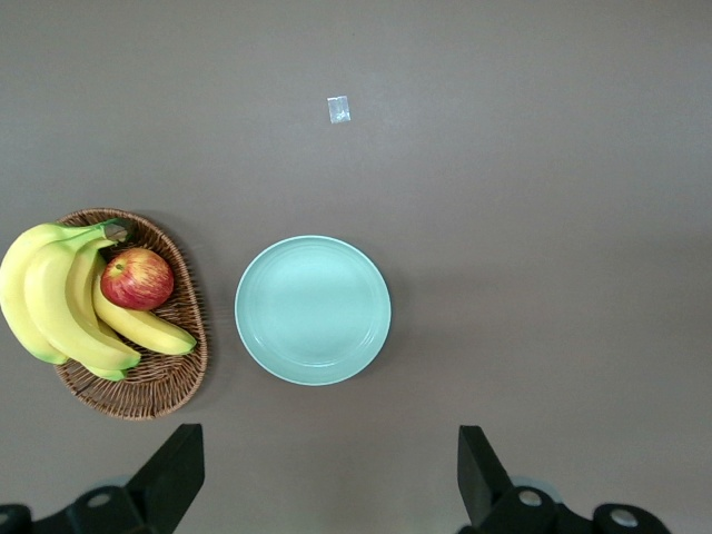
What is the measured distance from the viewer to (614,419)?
0.59m

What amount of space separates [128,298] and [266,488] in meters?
0.34

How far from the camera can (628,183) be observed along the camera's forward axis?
0.53 m

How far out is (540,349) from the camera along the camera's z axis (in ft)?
1.89

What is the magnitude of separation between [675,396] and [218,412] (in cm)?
63.2

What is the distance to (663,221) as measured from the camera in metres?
0.54

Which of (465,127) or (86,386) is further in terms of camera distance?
(86,386)

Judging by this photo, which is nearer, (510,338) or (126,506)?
(126,506)

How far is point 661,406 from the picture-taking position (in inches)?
23.23

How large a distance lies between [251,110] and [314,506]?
1.819 feet

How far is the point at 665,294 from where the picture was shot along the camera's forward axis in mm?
560

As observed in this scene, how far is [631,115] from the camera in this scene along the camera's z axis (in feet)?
1.70

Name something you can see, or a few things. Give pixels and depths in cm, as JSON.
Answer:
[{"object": "red-yellow apple", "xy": [138, 277], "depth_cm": 49.3}, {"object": "small tag", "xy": [339, 109], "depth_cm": 52.2}, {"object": "mint-green plate", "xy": [313, 310], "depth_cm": 56.6}, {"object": "wicker basket", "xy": [157, 391], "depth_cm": 58.1}]

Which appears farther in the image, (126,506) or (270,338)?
(270,338)

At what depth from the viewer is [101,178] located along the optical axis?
541mm

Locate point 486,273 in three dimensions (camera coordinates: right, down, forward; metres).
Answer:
(0.165, 0.002, 0.558)

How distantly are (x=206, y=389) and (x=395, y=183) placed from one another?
380mm

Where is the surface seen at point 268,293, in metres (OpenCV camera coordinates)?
(-0.118, 0.028, 0.561)
